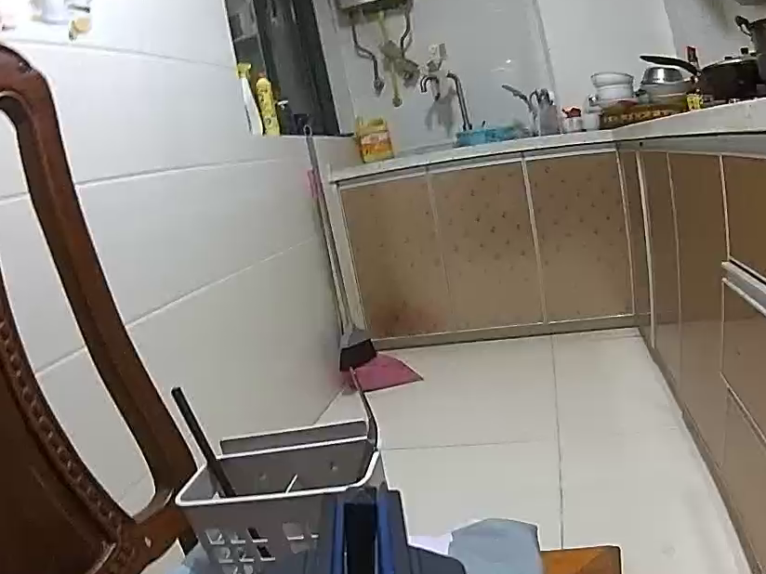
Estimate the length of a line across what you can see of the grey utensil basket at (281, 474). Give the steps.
True size ≈ 14.4 cm
Opposite edges: (204, 550), (348, 421)
Size in the image = √((348 - 204)² + (550 - 421)²) = 193 px
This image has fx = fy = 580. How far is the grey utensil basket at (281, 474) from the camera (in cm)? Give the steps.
Distance = focal length · true size / size in the image = 580 · 14.4 / 193 = 43.3 cm
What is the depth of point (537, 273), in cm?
218.0
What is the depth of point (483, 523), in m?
0.511
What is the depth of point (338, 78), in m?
2.578
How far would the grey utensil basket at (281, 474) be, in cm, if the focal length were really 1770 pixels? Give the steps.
Distance = focal length · true size / size in the image = 1770 · 14.4 / 193 = 132.1 cm
